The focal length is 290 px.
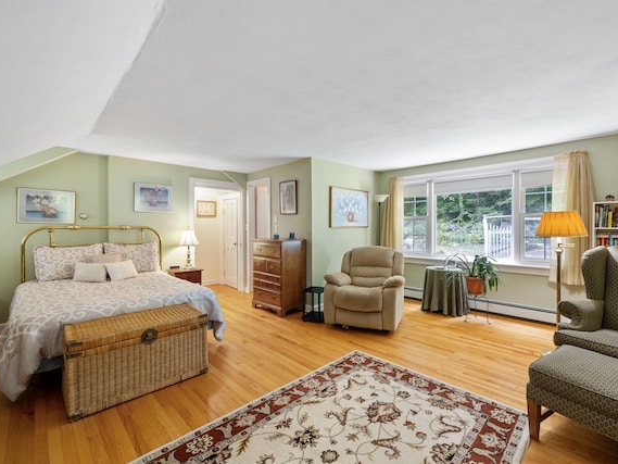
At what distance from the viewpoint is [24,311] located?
2380 mm

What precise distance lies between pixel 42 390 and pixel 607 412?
3.68 m

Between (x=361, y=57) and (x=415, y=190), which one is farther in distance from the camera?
(x=415, y=190)

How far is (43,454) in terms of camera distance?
67.7 inches

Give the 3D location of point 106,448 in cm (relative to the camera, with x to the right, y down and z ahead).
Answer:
(-116, 125, 176)

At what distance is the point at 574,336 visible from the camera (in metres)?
1.88

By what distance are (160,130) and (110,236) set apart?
2.06m

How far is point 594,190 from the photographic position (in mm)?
3304

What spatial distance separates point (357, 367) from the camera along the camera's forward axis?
262 cm

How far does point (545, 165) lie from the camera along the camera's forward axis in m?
3.76

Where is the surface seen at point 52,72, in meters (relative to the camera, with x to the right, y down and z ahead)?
(-1.28, -0.80, 1.55)

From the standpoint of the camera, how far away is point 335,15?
1421mm

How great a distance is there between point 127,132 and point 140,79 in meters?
1.34

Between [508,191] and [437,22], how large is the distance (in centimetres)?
354

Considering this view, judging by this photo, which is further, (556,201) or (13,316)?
(556,201)

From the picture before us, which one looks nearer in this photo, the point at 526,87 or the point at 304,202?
the point at 526,87

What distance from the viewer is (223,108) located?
8.45ft

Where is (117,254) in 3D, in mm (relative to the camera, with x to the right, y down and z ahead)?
(-2453, 294, 3936)

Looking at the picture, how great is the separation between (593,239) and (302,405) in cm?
371

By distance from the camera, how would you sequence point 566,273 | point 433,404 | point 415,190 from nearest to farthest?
1. point 433,404
2. point 566,273
3. point 415,190

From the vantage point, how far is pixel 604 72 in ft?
6.18

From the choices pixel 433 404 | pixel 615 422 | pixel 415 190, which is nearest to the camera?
pixel 615 422

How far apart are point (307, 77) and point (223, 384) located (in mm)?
2435
